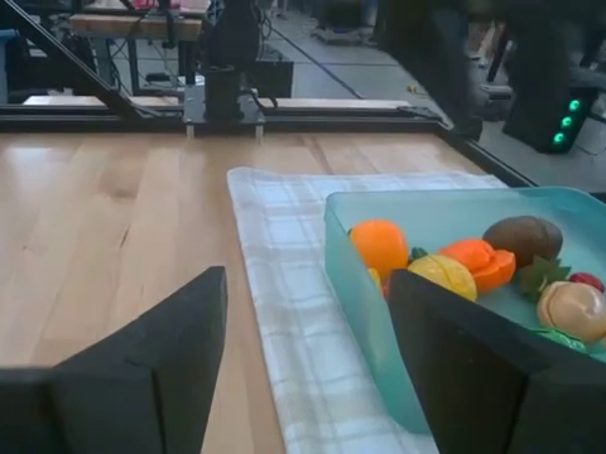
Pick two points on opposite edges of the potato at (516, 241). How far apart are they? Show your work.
Real size ≈ 5.4 cm
Edges: (494, 248), (559, 230)
Size in the image = √((559 - 494)² + (248 - 230)²) = 67 px
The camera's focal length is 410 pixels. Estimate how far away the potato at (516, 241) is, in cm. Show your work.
Depth = focal length · real size / size in the image = 410 · 5.4 / 67 = 33.0 cm
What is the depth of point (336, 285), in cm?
33.4
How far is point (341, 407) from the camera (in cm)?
25.8
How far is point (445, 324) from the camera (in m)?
0.078
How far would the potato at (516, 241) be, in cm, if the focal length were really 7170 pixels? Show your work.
Depth = focal length · real size / size in the image = 7170 · 5.4 / 67 = 577.9 cm
